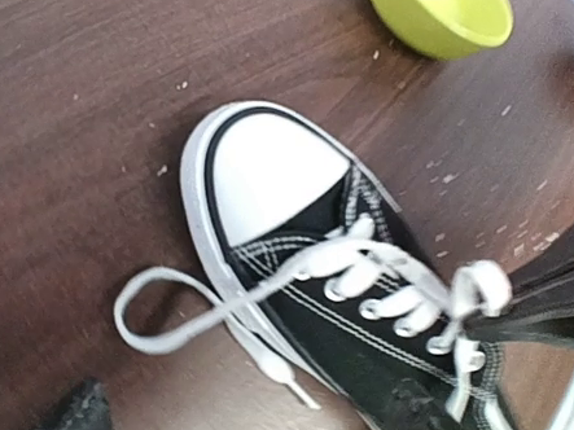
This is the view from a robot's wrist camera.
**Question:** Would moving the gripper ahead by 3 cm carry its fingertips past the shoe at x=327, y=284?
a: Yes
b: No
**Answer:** b

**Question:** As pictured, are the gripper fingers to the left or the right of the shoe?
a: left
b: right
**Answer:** a

